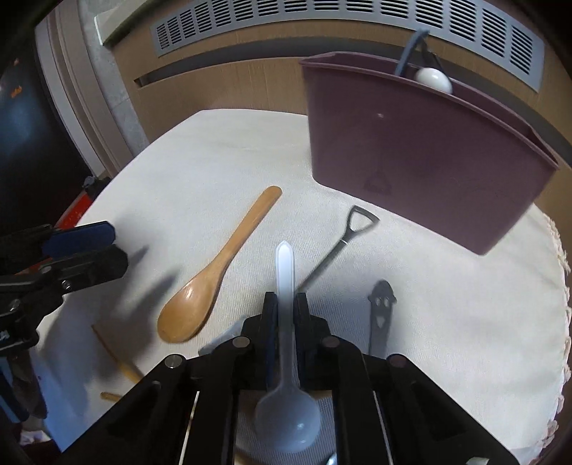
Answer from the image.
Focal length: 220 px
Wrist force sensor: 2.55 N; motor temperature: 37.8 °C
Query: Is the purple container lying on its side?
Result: No, it's upright.
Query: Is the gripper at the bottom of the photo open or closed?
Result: Closed
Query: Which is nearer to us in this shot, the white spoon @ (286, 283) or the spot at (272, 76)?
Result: white spoon @ (286, 283)
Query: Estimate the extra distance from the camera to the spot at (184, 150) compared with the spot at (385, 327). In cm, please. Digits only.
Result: 13.8
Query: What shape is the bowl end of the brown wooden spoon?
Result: Oval
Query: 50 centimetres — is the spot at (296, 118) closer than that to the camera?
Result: Yes
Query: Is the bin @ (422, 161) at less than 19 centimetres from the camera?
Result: Yes
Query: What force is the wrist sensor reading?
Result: The wrist force sensor reads 2.55 N.
